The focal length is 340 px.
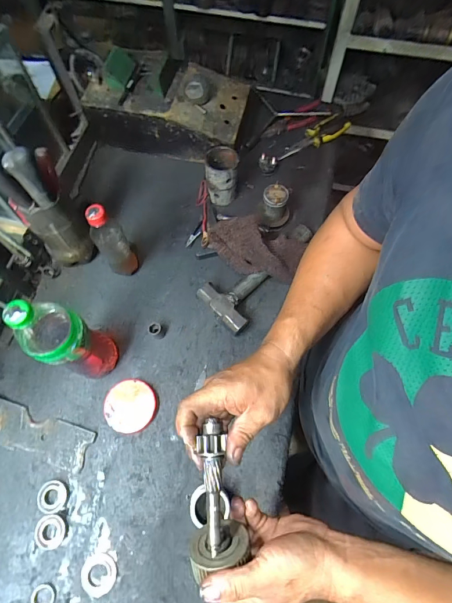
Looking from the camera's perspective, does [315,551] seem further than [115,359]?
No

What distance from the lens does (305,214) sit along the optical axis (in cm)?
76.2

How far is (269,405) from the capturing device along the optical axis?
1.224 feet

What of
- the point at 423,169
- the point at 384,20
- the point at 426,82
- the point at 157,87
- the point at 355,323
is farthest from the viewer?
the point at 426,82

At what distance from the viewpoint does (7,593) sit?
52.0cm

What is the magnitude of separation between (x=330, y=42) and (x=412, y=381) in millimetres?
1524

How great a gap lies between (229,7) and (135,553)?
1.715 metres

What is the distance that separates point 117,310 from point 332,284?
1.407ft

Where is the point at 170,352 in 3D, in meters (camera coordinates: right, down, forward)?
(-0.106, 0.097, 0.657)

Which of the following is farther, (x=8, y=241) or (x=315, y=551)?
(x=8, y=241)

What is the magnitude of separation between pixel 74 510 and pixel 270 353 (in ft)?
1.428

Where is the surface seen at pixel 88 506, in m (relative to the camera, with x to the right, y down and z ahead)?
(-0.225, 0.334, 0.562)

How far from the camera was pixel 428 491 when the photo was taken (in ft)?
0.964

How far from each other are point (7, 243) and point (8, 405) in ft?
0.931

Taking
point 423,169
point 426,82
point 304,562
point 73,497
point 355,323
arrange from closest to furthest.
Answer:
point 423,169 → point 304,562 → point 355,323 → point 73,497 → point 426,82

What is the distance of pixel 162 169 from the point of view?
83.9 cm

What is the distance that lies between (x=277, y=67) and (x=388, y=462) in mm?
1593

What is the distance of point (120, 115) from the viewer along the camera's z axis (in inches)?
29.60

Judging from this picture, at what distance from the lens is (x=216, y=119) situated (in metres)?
0.763

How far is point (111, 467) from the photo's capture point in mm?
583

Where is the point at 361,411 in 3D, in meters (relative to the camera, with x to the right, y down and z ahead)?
(0.139, 0.112, 0.353)

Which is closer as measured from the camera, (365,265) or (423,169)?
(423,169)

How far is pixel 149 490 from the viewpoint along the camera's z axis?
0.568 m
